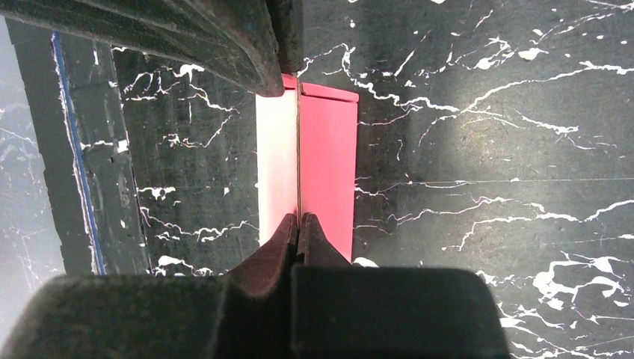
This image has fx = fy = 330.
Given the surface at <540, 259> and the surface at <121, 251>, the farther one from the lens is the surface at <121, 251>.
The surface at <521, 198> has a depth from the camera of 188 mm.
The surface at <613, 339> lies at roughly 185 mm from the camera.
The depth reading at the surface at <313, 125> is 145 mm.
